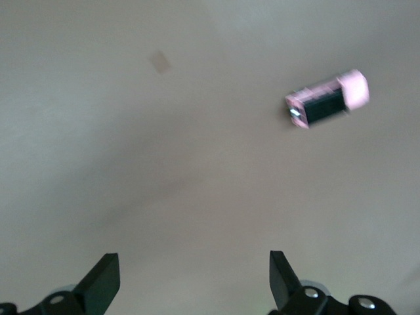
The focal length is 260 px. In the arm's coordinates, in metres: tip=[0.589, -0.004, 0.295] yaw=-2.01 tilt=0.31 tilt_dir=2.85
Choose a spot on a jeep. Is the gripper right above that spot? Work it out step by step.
Jeep: pixel (327, 99)
Where the gripper would land: (197, 130)
Offset right in the picture ≈ 0.204 m
Offset up in the picture ≈ 0.055 m
Picture right, in the arm's axes = (cos(yaw), sin(yaw)) = (cos(-2.01), sin(-2.01)) = (-0.425, -0.905)
Picture up, in the arm's axes = (-sin(yaw), cos(yaw)) = (0.905, -0.425)
Move = offset right × picture right + offset up × picture up = 0.204 × (-0.425, -0.905) + 0.055 × (0.905, -0.425) = (-0.037, -0.208) m
New position = tip + move = (0.589, -0.004) + (-0.037, -0.208) = (0.552, -0.212) m
Distance to move = √((-0.037)² + (-0.208)²) = 0.211 m
Lined up (within 0.02 m)? 0.211 ≥ 0.02, so no
